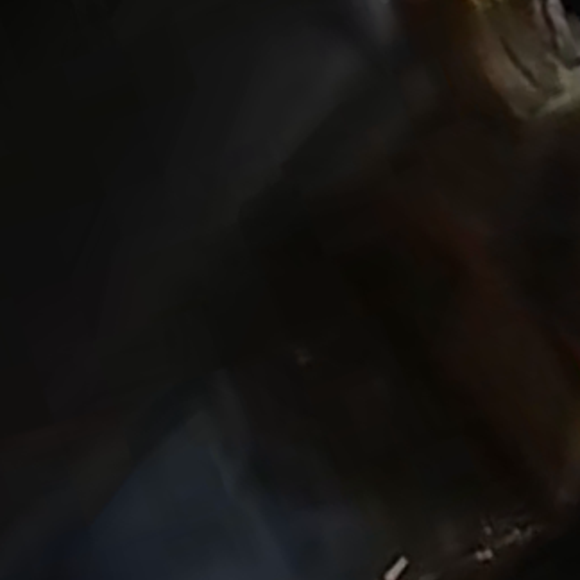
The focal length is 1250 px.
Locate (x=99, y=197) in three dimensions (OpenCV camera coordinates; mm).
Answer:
(-43, -21, 281)

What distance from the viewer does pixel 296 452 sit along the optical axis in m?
0.36

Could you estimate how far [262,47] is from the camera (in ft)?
0.88

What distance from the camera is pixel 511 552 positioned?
0.37 metres

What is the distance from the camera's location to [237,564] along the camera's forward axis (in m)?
0.32

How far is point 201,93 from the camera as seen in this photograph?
278mm

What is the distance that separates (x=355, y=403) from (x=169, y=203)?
0.11 m

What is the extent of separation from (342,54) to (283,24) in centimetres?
1.4

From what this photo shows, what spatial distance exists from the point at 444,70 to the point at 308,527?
12.6 cm

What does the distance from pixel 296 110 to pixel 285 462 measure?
12.9cm

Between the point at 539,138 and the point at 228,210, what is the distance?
0.08 m

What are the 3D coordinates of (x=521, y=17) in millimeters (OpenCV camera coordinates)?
(57, -67, 320)

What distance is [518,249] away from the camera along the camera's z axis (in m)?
0.33

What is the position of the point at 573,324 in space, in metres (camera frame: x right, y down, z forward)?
(0.070, 0.009, 0.314)

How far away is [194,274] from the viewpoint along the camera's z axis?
285mm

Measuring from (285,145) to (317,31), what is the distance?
0.03 m

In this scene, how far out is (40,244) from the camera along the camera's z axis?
28.1 cm

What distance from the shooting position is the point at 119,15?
0.915 ft
